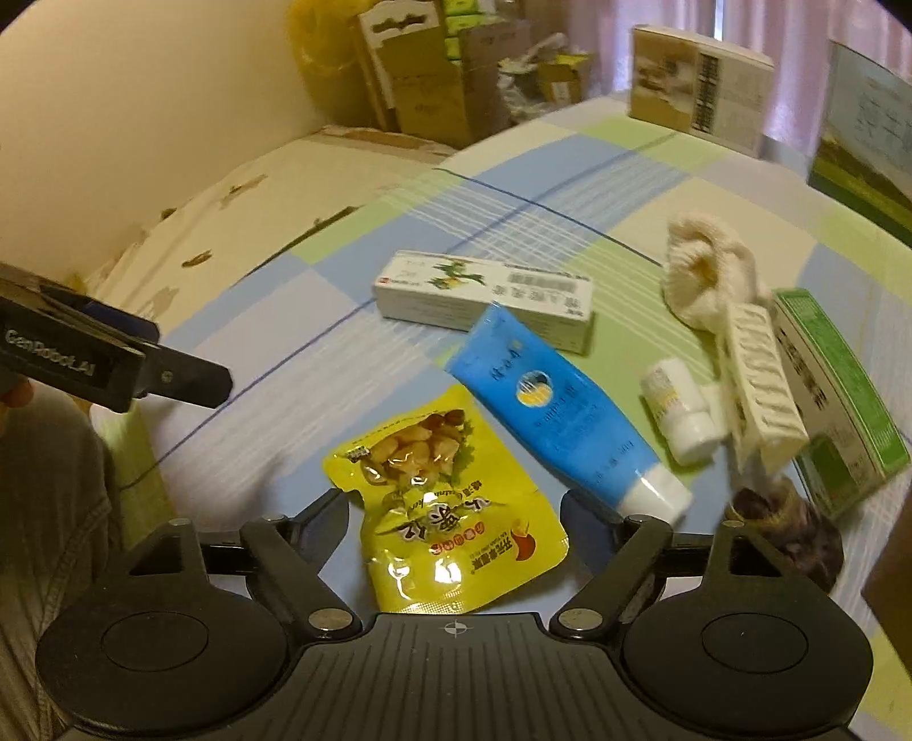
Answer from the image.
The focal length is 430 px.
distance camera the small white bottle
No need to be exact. It's 17 centimetres away.
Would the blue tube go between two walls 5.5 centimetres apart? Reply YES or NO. YES
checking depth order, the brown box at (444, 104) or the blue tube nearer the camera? It's the blue tube.
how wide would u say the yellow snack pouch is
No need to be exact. About 7 centimetres, judging by the image.
